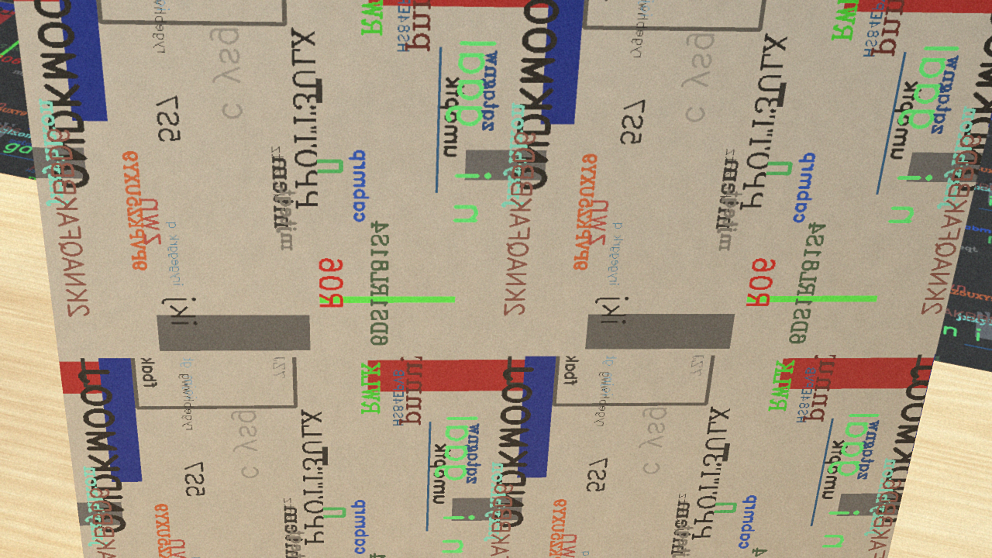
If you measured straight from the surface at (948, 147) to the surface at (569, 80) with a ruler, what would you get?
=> Approximately 70 mm.
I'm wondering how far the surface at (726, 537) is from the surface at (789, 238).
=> Looks like 73 mm.
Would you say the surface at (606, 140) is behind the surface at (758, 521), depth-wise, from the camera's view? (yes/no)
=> No
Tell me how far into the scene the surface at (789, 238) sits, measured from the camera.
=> Estimated at 301 mm.
